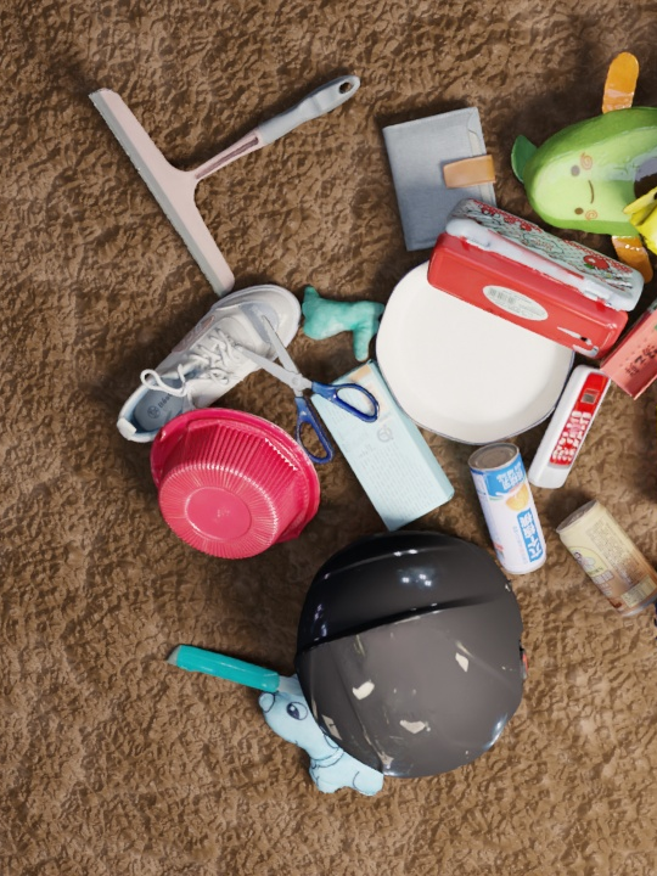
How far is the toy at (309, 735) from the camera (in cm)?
126.7
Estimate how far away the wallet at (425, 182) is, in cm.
115.3
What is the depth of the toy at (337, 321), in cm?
119.0
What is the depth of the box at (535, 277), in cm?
109.5
